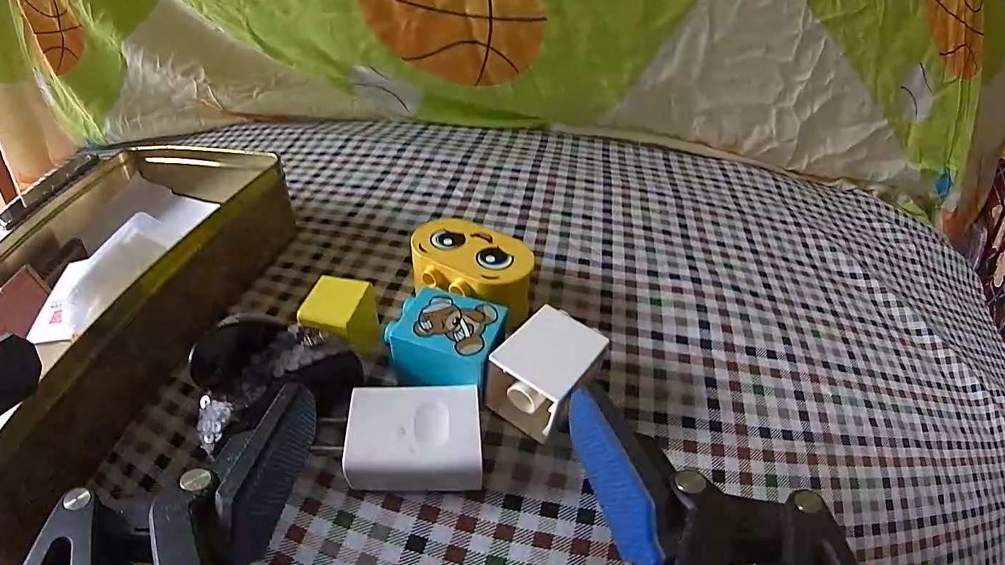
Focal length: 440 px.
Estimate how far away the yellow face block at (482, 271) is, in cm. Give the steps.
Real size ≈ 6.0 cm
Edges: (411, 242), (528, 290)
Size in the image = sqrt((528 - 411)^2 + (290 - 242)^2) = 126 px
Distance from the camera = focal length * real size / size in the image = 440 * 6.0 / 126 = 21.0 cm
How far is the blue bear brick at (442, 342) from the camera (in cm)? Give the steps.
Real size ≈ 4.1 cm
Edges: (385, 329), (489, 353)
Size in the image = sqrt((489 - 385)^2 + (353 - 329)^2) = 107 px
Distance from the camera = focal length * real size / size in the image = 440 * 4.1 / 107 = 16.9 cm
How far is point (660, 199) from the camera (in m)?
0.294
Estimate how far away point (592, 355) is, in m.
0.155
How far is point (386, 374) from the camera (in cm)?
18.9
